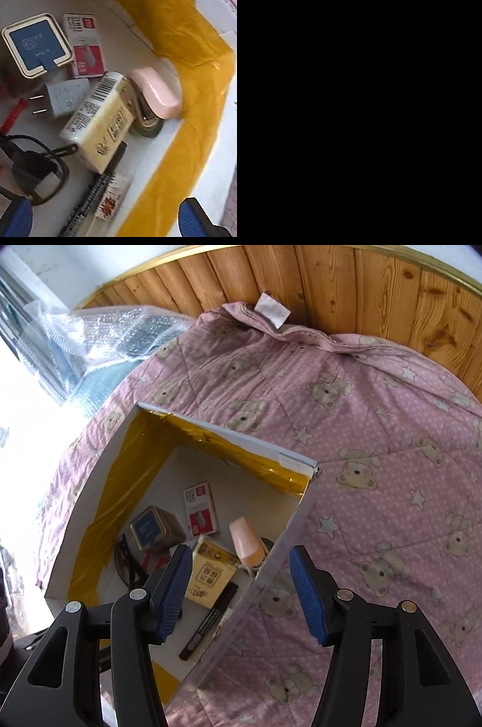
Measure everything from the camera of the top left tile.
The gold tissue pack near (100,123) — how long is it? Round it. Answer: 8 cm.
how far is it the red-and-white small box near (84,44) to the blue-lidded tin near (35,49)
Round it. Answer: 7 cm.
